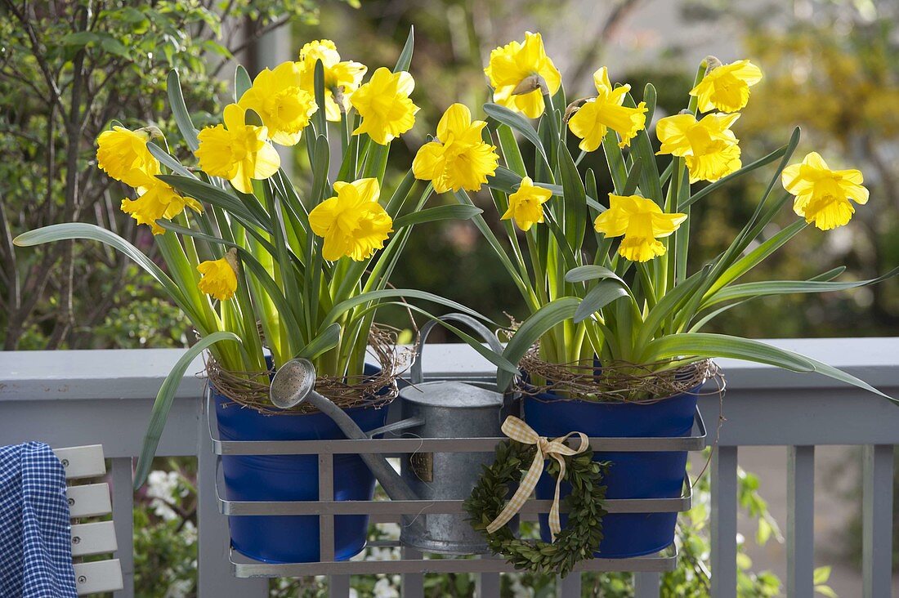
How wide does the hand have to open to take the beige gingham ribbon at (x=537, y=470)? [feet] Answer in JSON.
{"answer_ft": 0.2}
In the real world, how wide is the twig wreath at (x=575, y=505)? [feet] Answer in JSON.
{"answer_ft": 0.4}
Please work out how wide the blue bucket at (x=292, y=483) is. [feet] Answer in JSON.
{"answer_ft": 0.6}
